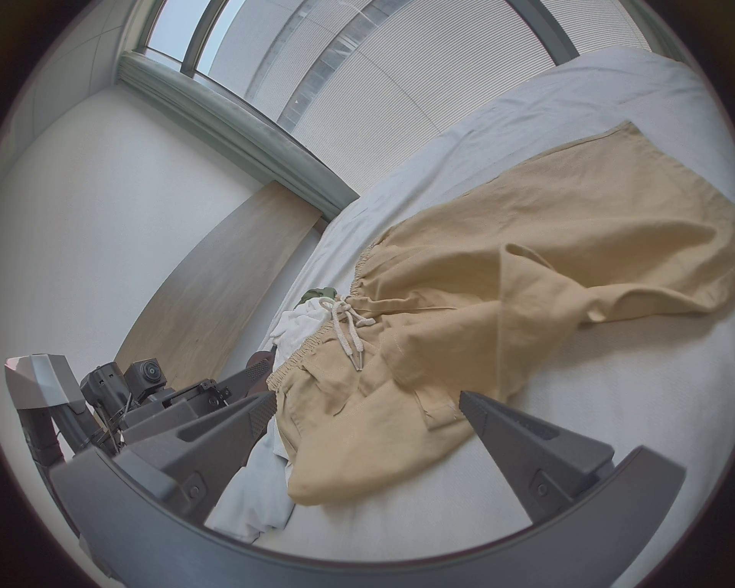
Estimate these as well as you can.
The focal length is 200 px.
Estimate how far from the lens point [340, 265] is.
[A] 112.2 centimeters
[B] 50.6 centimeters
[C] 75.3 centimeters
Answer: B
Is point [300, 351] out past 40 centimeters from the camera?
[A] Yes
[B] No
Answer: B
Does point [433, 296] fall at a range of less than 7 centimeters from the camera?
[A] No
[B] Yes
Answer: A
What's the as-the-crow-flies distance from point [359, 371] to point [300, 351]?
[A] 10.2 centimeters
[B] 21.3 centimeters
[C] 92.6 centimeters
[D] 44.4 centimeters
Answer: A
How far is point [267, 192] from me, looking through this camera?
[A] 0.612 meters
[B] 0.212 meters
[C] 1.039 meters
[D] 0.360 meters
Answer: C
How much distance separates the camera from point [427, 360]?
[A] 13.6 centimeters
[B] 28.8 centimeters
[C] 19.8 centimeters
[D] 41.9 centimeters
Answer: A
